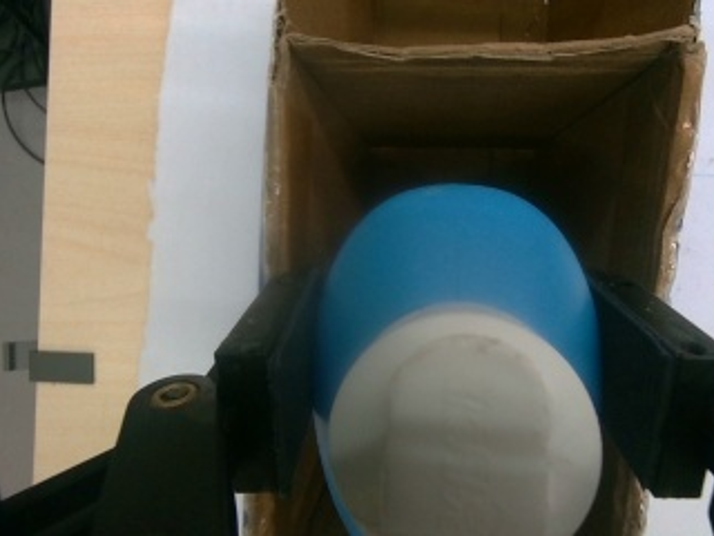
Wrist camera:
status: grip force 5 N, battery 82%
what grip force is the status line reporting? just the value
5 N

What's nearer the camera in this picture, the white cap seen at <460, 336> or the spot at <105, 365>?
The white cap seen at <460, 336>

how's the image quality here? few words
Slightly soft and grainy, dark inside box

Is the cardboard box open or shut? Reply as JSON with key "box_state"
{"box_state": "open"}

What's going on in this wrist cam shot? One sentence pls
A black two-jaw gripper is holding a rounded blue and white object over an open cardboard box with a divider, on a light surface with wood-look board to the left.

